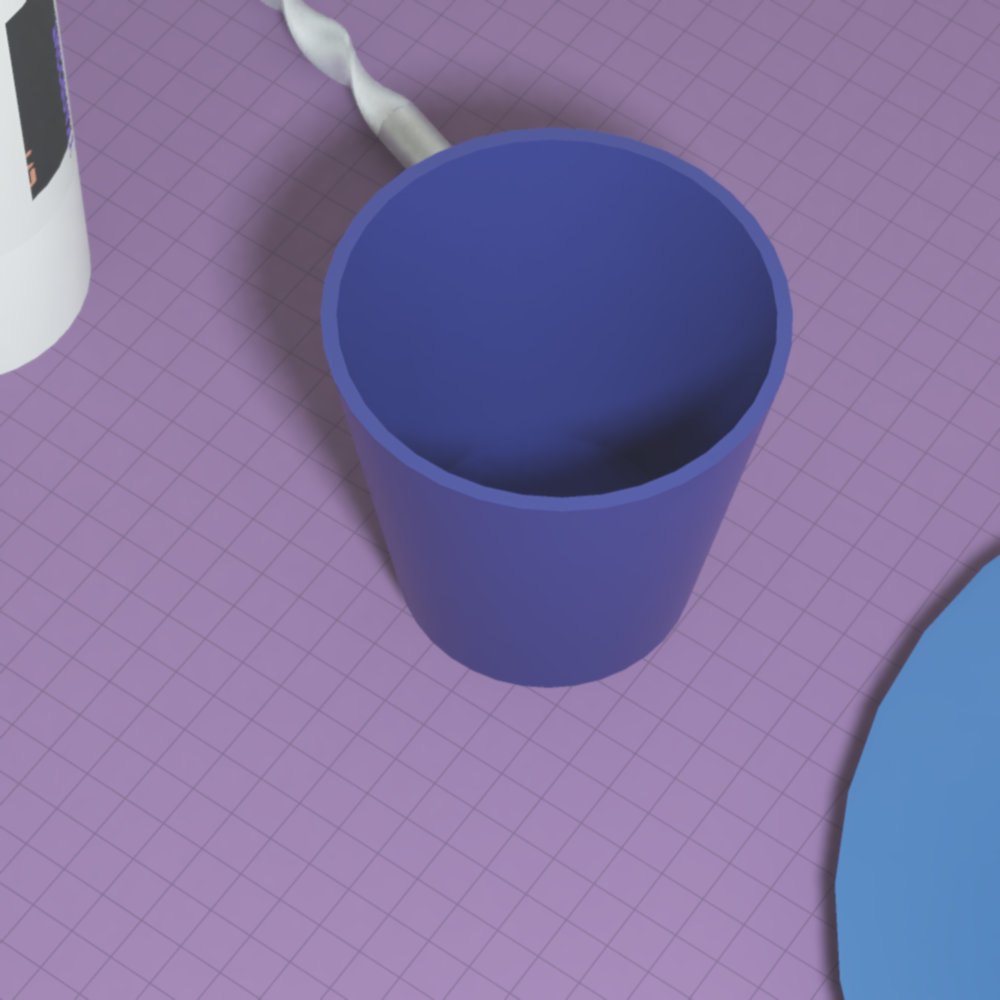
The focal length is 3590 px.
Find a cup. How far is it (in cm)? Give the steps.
Position in the image: (553, 385)
Endpoints: (498, 134), (660, 642)
Size in the image = √((660 - 498)² + (642 - 134)²) = 533 px
True size ≈ 11.2 cm
Distance = focal length · true size / size in the image = 3590 · 11.2 / 533 = 75.4 cm
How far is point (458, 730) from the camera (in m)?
0.74
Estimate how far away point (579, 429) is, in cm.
76.8
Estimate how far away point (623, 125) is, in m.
0.82
